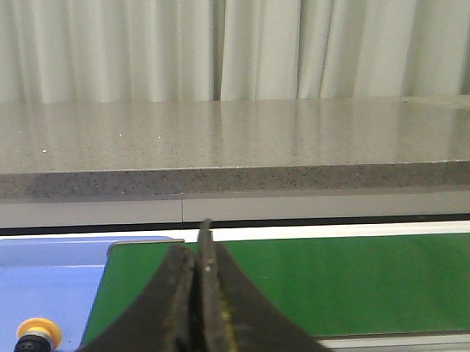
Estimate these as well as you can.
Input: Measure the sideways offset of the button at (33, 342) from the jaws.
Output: 131 millimeters left
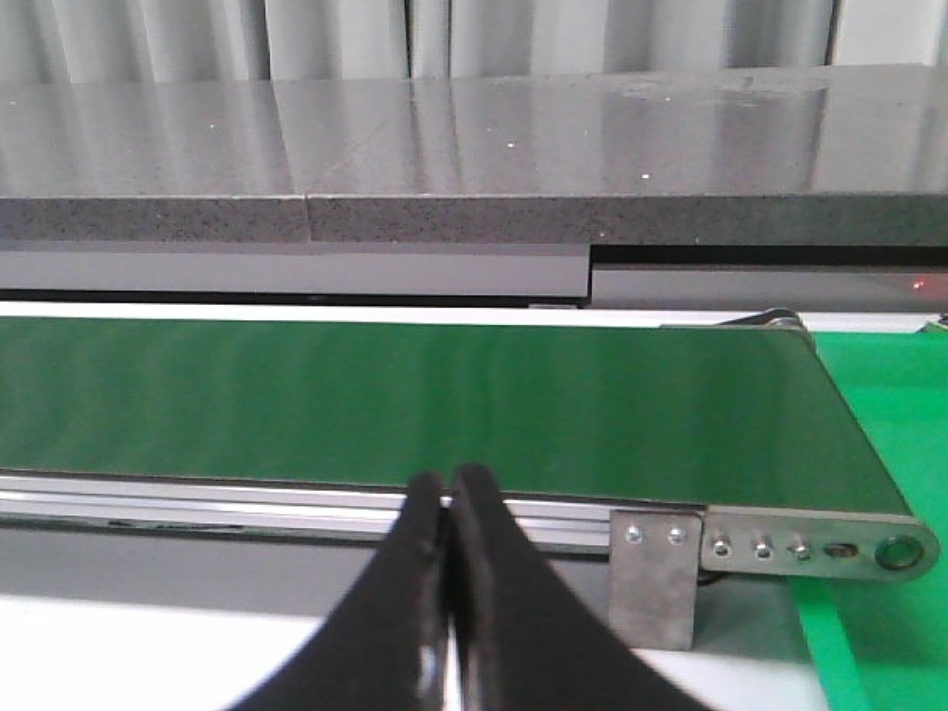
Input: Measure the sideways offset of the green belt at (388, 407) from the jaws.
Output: 29 millimeters left
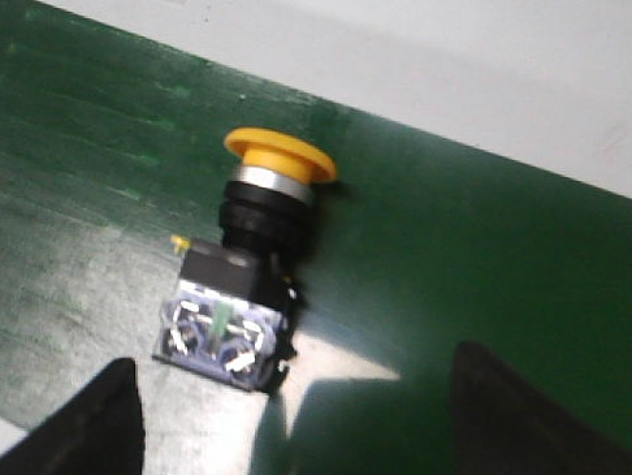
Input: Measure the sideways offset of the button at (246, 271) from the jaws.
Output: 16 millimeters left
